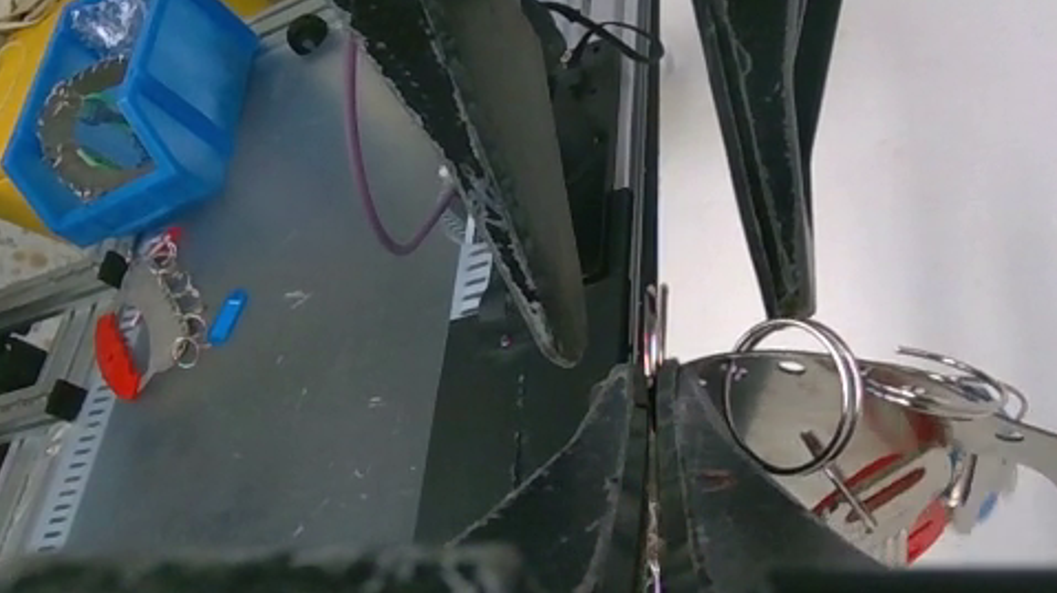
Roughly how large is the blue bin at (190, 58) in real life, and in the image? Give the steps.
True span ~ 24.5 cm
Edges: (25, 196), (238, 18)
Span in pixels = sqrt((238 - 25)**2 + (196 - 18)**2) = 278 px
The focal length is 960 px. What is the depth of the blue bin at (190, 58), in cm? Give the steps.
Distance = focal length * true span / span in pixels = 960 * 24.5 / 278 = 84.6 cm
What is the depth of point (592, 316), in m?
0.562
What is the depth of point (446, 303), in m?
0.628
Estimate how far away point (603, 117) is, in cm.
64.2
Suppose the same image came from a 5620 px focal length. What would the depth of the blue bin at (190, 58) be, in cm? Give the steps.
Distance = focal length * true span / span in pixels = 5620 * 24.5 / 278 = 495.3 cm
